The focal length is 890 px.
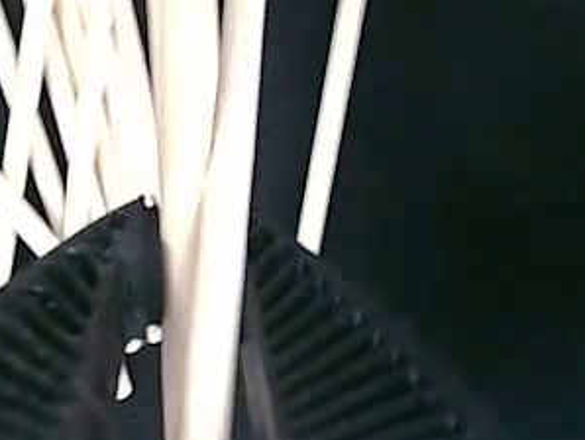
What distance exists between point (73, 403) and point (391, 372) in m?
0.035

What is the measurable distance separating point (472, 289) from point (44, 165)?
0.385 ft

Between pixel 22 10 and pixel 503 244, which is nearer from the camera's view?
pixel 22 10

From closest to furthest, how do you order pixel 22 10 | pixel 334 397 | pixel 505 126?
pixel 334 397 < pixel 22 10 < pixel 505 126

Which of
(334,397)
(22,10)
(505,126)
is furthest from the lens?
(505,126)

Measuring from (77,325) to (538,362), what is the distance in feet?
0.592

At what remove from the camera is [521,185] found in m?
0.235

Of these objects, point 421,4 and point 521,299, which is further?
point 521,299

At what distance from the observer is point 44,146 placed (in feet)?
0.669

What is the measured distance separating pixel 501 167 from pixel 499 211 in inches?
0.48

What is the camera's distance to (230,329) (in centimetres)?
12.2

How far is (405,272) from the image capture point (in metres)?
0.240

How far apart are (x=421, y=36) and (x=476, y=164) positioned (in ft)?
0.124

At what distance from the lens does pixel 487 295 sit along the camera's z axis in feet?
0.812

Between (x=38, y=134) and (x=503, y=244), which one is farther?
(x=503, y=244)

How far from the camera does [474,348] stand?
0.254m

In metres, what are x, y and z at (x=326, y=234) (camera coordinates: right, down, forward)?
(0.009, 0.004, 0.231)

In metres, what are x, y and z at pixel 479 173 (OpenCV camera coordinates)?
(0.048, -0.012, 0.232)

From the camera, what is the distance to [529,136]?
0.230 meters

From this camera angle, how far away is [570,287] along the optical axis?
251 millimetres

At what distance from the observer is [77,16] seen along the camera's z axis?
19.3cm

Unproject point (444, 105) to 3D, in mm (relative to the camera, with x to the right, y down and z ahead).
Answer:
(38, -29, 222)

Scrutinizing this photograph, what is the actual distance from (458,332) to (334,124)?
0.071m
